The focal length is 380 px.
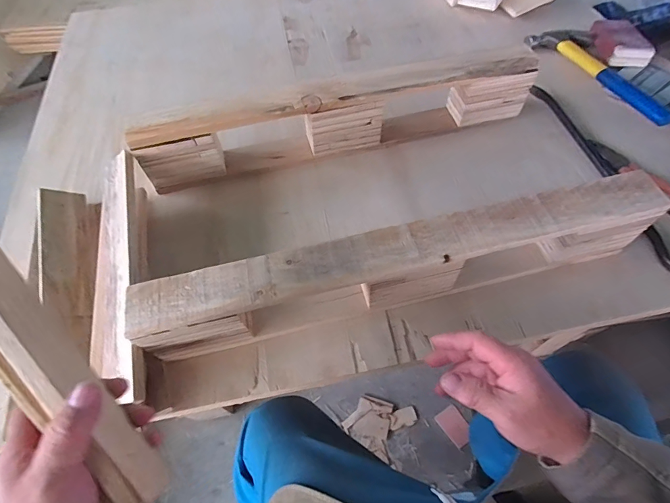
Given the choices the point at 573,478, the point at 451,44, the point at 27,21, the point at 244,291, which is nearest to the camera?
the point at 573,478

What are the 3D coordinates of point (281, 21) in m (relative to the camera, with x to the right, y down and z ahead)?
(-0.130, -0.556, 0.913)

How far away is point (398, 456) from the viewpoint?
1000mm

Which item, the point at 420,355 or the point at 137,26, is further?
the point at 137,26

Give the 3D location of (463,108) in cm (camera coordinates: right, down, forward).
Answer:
(22.4, -24.9, 66.0)

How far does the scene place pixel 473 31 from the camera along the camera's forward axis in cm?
85.7

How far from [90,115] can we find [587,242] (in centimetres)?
88.9

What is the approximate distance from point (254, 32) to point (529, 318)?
0.848 m

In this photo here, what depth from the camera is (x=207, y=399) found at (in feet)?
1.579

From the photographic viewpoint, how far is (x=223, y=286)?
1.407ft

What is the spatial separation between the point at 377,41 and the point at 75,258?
0.738 meters

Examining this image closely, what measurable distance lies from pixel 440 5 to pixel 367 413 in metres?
1.058

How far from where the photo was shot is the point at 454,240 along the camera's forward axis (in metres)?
0.454

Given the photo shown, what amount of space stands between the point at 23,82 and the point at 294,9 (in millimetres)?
1758

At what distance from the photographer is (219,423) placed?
42.29 inches

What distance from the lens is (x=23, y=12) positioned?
1.871 meters

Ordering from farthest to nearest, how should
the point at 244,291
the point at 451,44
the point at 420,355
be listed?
the point at 451,44 → the point at 420,355 → the point at 244,291

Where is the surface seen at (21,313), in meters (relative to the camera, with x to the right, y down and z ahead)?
(-0.245, 0.048, 0.301)

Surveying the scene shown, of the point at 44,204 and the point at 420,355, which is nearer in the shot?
the point at 420,355

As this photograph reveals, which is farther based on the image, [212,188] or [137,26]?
[137,26]

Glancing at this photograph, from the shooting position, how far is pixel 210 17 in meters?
0.938

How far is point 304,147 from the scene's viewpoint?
68.2 centimetres

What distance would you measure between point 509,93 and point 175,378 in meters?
0.678
